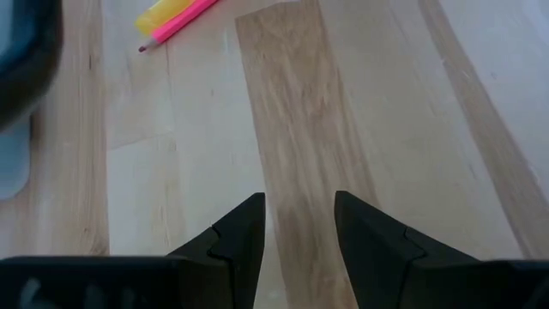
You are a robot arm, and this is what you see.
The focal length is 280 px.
> Tell me if the yellow highlighter is further right than the fingers. (Y/N)
N
> How do I reposition the tool tip sideways and up or down so it's aimed at the pink pen? A rough figure will do.
77 mm to the left and 67 mm up, roughly.
> tcp to the yellow highlighter along the approach axis, how far
A rough figure will do.
Still 81 mm.
> Give me the range from the camera to the pink pen. A rough figure will do.
It's 160 mm away.
